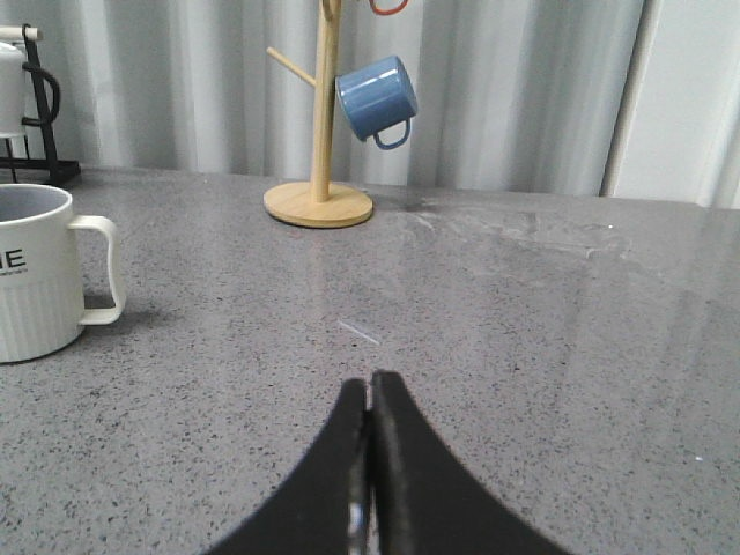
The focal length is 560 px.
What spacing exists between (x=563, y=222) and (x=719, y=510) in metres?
0.427

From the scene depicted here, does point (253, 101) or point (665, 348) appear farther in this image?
point (253, 101)

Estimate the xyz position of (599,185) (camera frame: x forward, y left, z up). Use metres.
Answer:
(0.782, -0.309, 0.110)

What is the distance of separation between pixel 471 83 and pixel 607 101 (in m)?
0.175

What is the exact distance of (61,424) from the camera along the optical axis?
307 millimetres

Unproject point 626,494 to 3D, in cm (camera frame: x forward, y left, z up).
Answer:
(28.5, -12.5, -11.4)

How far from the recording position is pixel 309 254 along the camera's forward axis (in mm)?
538

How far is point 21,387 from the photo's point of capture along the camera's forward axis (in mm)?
334

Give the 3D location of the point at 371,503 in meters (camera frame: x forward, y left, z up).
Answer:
(0.096, 0.001, -0.040)

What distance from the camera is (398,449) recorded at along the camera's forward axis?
0.085 m

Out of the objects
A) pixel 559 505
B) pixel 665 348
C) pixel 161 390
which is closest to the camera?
pixel 559 505

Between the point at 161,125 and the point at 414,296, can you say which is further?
the point at 161,125

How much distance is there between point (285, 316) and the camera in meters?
0.427

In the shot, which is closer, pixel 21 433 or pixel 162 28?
pixel 21 433

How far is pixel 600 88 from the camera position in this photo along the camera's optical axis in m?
0.729

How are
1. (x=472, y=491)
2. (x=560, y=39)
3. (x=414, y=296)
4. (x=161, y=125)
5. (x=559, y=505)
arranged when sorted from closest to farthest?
(x=472, y=491) < (x=559, y=505) < (x=414, y=296) < (x=560, y=39) < (x=161, y=125)

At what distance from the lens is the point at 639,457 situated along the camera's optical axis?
0.310 metres

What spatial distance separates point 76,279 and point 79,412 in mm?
95

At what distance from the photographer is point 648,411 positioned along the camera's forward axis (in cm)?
34.8

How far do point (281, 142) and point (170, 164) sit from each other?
0.552 ft

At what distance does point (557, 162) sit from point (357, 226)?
0.330m

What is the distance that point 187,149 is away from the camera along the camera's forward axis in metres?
0.790

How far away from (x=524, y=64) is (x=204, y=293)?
0.504 metres
